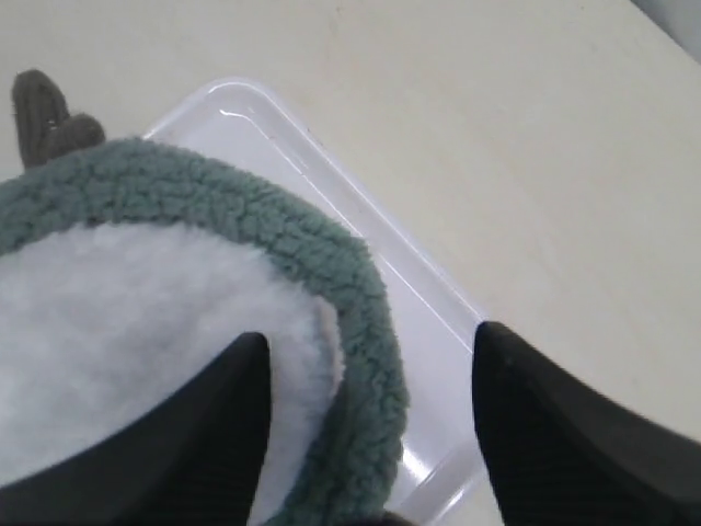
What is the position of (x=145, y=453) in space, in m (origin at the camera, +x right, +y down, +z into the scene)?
(-0.026, 0.027, 0.070)

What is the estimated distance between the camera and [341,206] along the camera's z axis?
1.011 ft

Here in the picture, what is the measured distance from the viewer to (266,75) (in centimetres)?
32.0

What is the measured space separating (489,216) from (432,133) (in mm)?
60

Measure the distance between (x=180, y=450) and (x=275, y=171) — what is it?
249 mm

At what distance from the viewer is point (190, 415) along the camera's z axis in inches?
3.17

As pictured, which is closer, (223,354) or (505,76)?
(223,354)

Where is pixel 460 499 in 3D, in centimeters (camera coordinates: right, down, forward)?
(5.9, 13.8, 29.0)

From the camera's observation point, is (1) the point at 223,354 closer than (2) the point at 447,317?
Yes

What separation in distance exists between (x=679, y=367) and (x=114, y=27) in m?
0.385

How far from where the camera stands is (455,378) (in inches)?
11.84

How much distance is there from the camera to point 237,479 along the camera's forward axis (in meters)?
0.093

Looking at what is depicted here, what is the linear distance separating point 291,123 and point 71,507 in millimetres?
277

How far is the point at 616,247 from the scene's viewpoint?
0.320 m

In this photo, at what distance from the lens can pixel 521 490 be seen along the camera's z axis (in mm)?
92

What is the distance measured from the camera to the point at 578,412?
78 millimetres

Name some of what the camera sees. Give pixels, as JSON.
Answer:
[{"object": "scarf", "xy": [330, 275]}]
